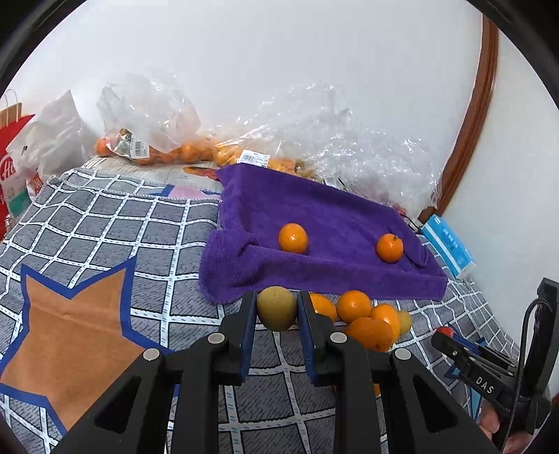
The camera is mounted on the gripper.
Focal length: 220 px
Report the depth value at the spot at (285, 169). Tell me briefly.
Approximately 37.9 cm.
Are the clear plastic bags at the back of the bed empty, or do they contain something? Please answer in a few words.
They contain orange fruits.
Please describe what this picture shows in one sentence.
A black gripper is positioned above a patterned bedspread on which there are round fruits, a folded cloth and clear plastic bags.
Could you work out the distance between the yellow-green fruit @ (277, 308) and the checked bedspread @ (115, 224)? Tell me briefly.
~19.3 cm
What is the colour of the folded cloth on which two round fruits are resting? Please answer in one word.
Purple
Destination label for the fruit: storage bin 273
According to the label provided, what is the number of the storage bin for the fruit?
The fruit should go in storage bin 273.
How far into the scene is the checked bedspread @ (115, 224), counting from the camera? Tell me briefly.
The camera is 18.1 cm from the checked bedspread @ (115, 224).
